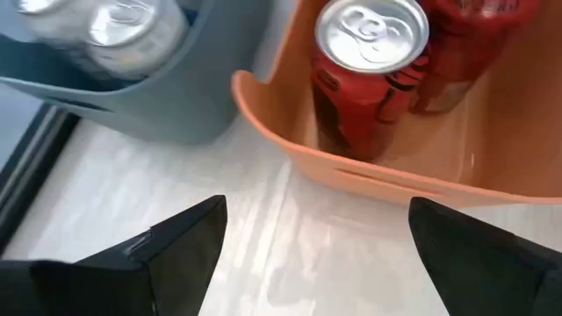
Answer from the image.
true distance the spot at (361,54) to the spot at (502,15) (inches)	3.4
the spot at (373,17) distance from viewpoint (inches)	5.9
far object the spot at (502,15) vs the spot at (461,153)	spot at (461,153)
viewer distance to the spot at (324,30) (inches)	6.0
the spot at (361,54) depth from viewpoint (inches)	5.8
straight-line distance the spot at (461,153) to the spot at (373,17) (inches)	5.9
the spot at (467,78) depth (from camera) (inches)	7.9
